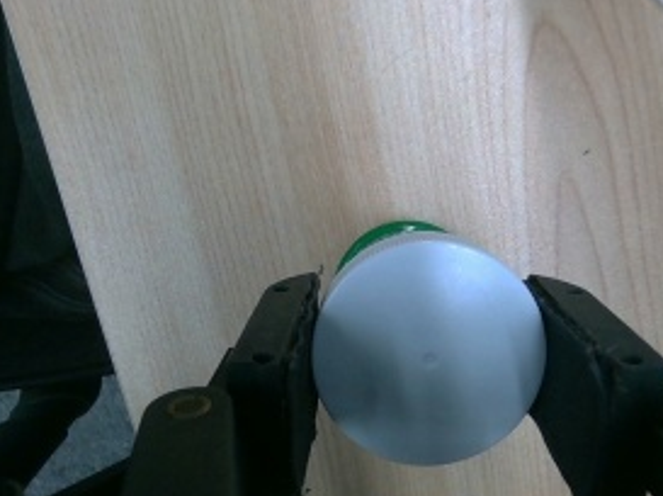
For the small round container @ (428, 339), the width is 0.036 metres.
